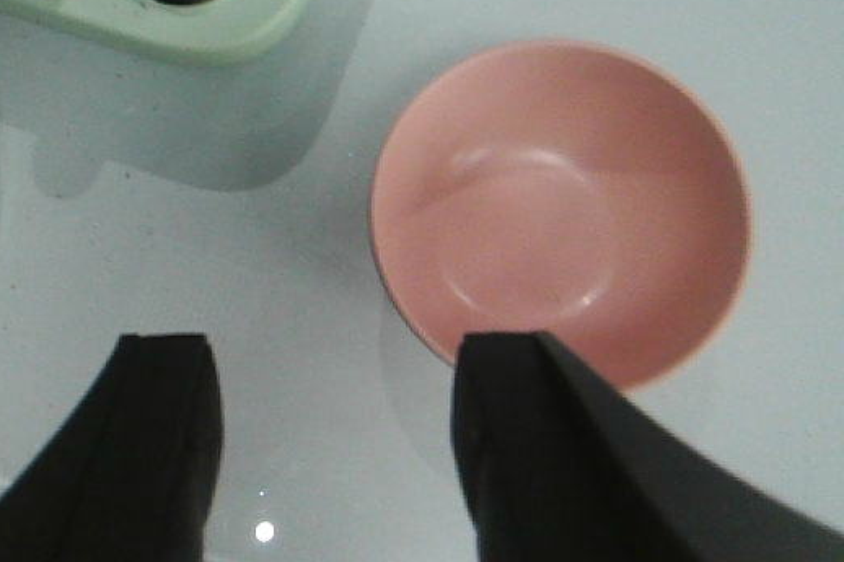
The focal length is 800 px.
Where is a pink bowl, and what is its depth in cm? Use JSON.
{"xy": [559, 193], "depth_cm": 33.4}
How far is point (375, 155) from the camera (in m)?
0.358
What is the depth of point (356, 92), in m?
0.365
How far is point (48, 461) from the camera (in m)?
0.085
